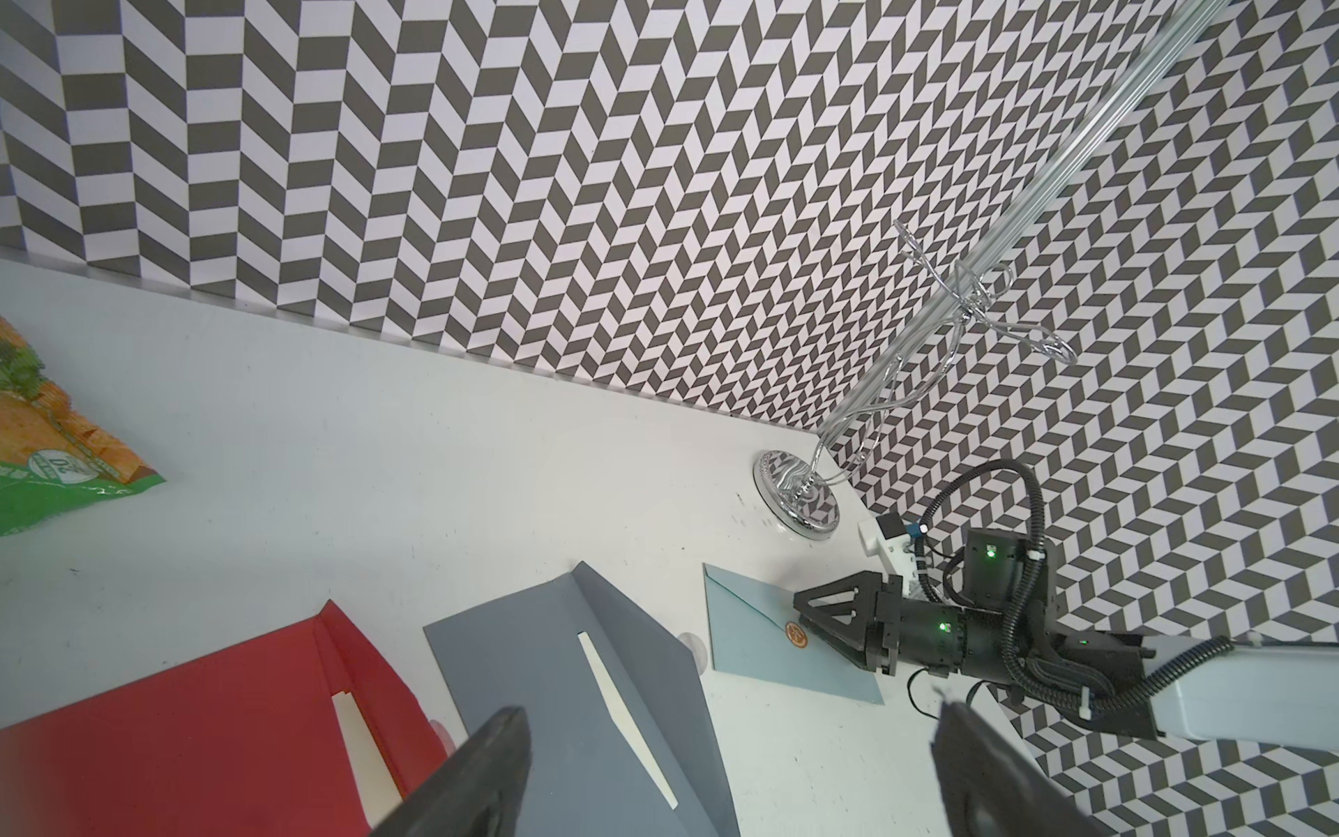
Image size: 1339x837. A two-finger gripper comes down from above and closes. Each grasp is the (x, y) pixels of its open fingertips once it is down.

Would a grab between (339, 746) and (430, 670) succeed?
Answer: Yes

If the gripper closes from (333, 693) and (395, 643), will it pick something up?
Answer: Yes

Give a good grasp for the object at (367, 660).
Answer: [[347, 702], [401, 666]]

